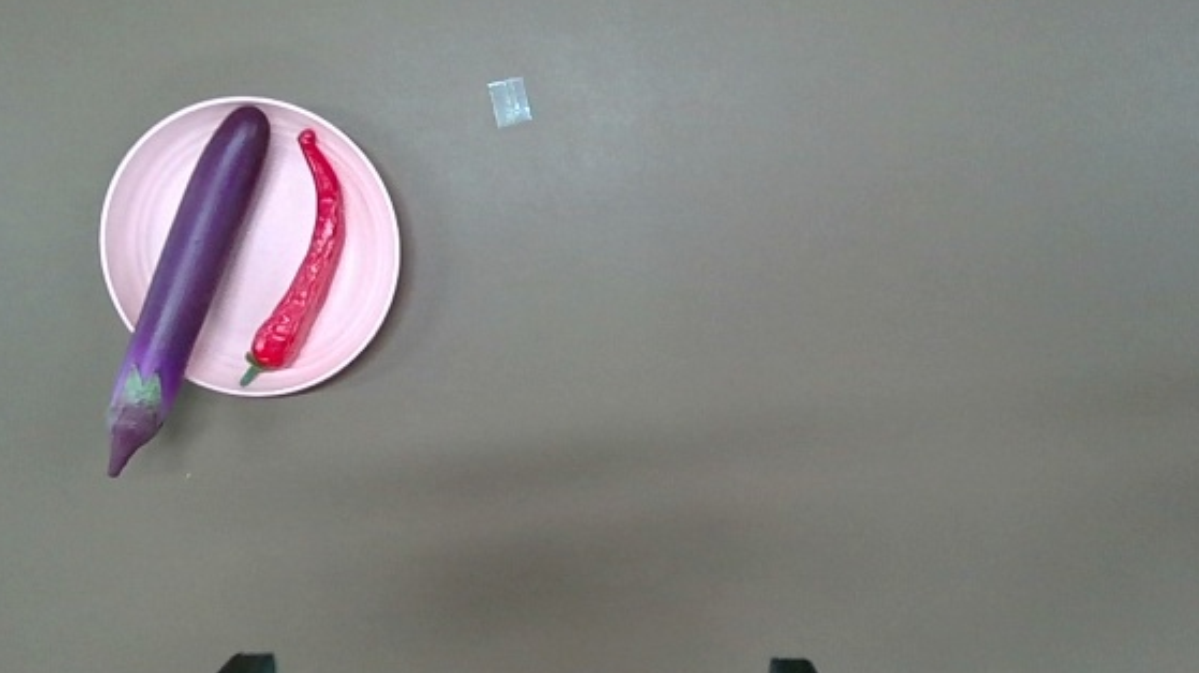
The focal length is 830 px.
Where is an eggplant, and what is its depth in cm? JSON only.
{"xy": [189, 288], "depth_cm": 52.7}
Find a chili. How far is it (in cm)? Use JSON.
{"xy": [305, 266], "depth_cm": 55.9}
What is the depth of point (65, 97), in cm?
55.5
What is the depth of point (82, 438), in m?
0.585
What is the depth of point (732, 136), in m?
0.571
